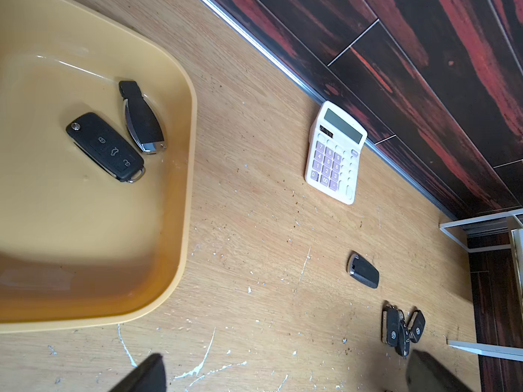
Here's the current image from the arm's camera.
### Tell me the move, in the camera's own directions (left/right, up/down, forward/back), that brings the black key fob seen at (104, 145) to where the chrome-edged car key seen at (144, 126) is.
right by 24 millimeters, then up by 27 millimeters, then forward by 28 millimeters

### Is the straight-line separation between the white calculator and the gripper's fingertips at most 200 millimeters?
no

